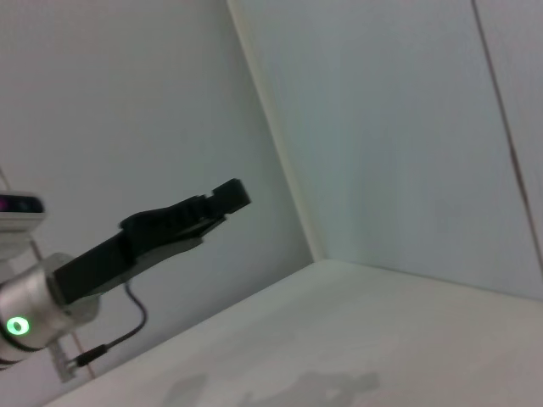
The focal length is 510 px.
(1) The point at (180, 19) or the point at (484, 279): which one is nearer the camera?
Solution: the point at (484, 279)
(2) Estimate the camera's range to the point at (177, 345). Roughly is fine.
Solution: 697 mm
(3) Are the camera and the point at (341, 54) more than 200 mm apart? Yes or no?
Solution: yes
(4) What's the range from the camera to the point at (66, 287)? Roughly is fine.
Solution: 302 mm
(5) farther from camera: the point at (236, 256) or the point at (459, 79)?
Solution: the point at (236, 256)
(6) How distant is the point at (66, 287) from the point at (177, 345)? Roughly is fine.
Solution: 420 mm
